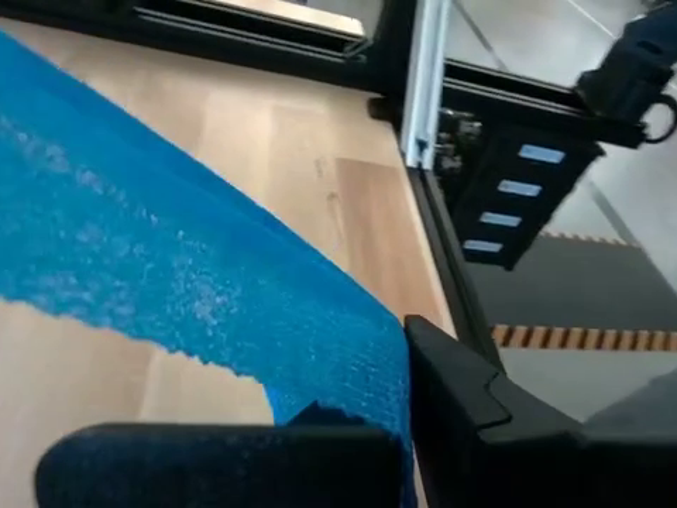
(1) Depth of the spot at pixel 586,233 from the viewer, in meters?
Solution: It's 1.820 meters away.
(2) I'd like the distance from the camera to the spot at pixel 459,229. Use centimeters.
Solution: It's 51.4 centimeters away.
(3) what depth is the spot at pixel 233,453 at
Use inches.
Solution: Approximately 1.3 inches.
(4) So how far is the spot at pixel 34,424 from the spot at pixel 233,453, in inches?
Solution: Roughly 6.5 inches.
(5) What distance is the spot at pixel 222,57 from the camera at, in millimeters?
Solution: Its depth is about 378 millimeters.
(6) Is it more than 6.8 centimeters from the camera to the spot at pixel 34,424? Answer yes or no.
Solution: yes
